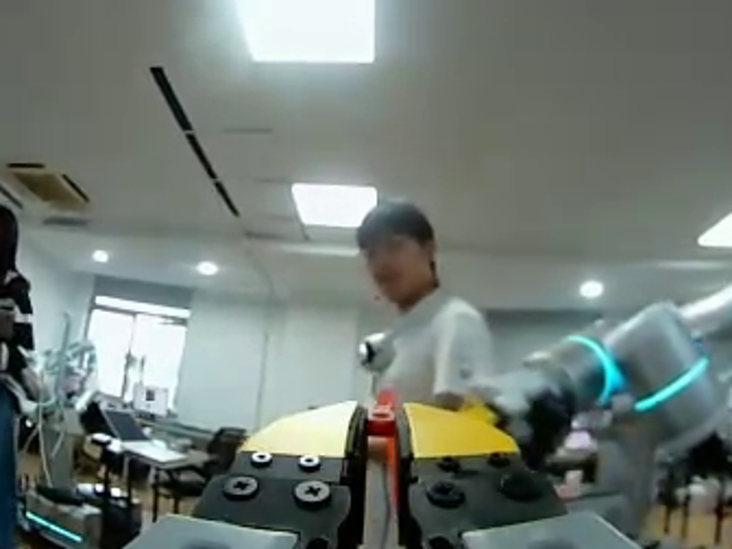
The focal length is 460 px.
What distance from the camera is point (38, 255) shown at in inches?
178.44

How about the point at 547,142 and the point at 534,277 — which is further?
the point at 534,277

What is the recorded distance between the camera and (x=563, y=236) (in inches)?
146.70

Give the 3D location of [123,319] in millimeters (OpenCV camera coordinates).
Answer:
(-3011, 643, 5188)

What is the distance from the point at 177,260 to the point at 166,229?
21.59 inches

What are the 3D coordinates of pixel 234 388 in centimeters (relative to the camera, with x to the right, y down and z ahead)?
(-147.4, 131.5, 496.3)

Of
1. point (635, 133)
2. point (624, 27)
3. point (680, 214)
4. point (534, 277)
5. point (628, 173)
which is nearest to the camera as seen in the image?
point (624, 27)

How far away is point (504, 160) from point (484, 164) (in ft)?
0.438

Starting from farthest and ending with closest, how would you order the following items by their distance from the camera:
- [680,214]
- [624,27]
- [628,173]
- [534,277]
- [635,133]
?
[534,277] → [680,214] → [628,173] → [635,133] → [624,27]

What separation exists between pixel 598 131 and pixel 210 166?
8.262ft

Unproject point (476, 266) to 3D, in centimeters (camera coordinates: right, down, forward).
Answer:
(104.8, -6.0, 434.0)

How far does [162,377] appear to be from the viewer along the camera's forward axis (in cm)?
500.9

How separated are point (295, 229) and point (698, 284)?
470.8cm

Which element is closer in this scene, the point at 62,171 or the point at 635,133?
the point at 635,133

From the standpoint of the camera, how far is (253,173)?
3049 mm

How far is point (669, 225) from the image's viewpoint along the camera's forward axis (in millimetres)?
3427

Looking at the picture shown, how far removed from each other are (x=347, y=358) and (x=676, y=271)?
12.349 feet

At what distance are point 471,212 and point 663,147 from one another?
4.941 ft

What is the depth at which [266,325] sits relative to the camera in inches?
203.60

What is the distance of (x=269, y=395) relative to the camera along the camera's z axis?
16.192 feet

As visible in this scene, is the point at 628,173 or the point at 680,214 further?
the point at 680,214

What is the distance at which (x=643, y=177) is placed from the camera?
9.137ft

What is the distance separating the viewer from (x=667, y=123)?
7.240ft
